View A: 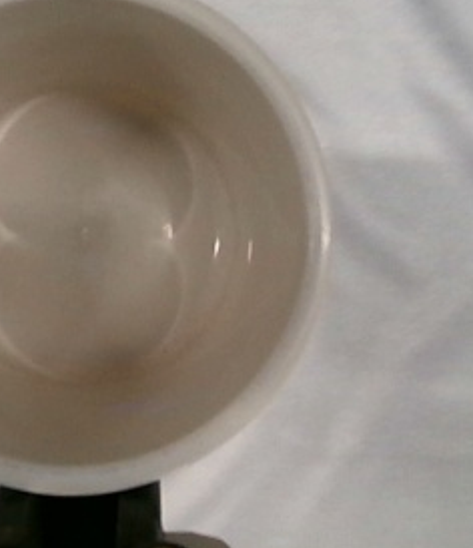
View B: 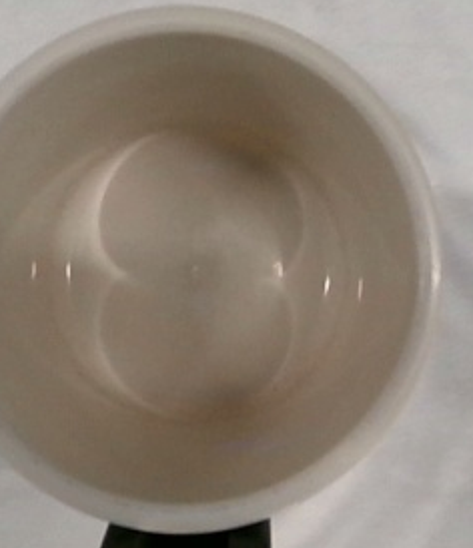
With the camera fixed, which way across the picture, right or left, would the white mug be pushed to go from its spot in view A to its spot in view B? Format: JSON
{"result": "right"}

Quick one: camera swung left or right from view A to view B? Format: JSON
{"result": "left"}

